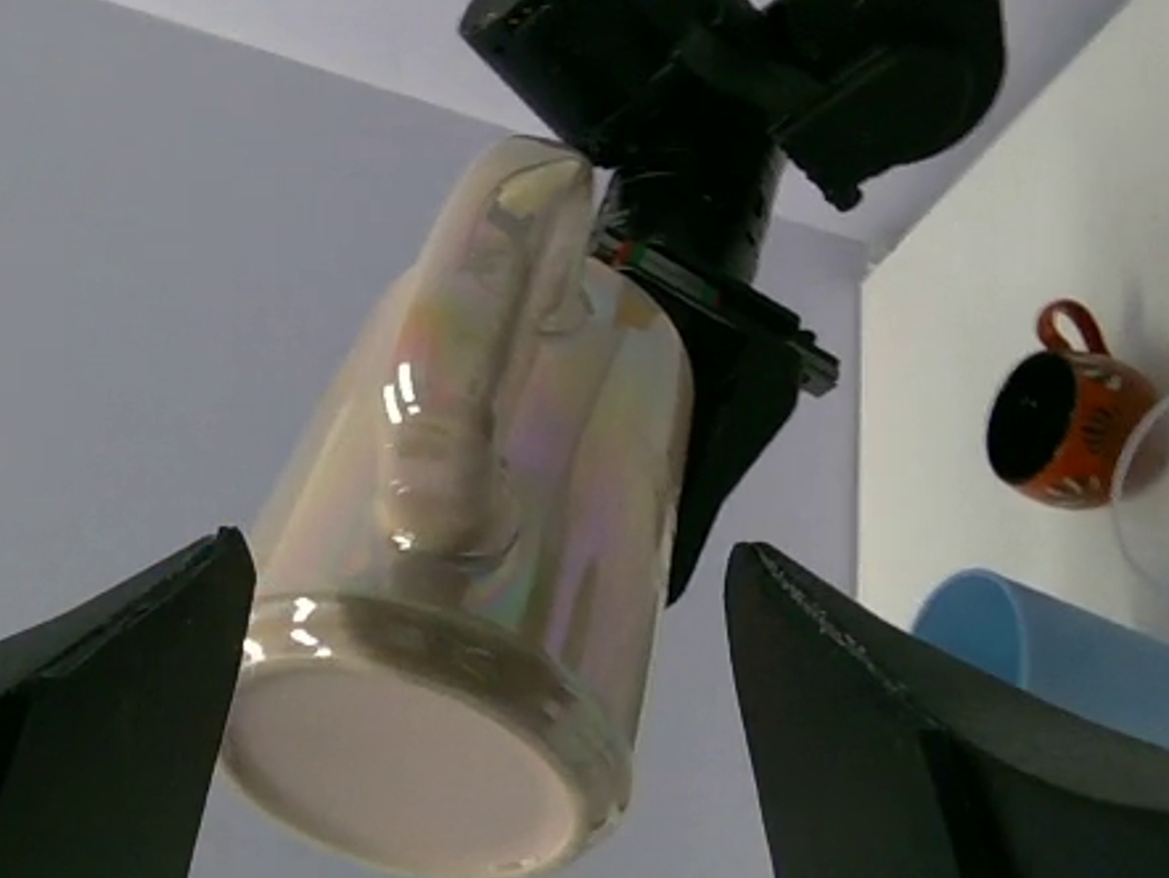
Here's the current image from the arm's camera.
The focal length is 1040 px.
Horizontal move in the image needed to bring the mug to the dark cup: right.
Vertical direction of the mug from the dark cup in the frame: down
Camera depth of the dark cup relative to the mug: farther.
